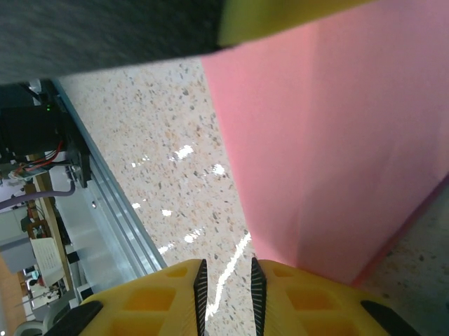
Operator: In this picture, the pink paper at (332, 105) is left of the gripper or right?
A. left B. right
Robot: B
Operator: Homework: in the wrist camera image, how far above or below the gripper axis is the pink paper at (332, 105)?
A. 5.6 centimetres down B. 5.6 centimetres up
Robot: B
